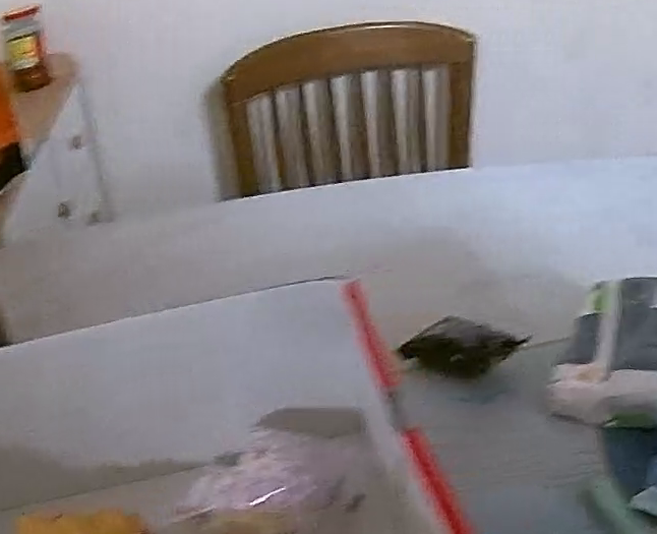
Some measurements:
- the grey-white pack at x=622, y=333 depth (from camera): 451 mm
- the dark packet at x=460, y=345 depth (from camera): 476 mm
- the wooden chair at x=348, y=104 depth (from camera): 1337 mm
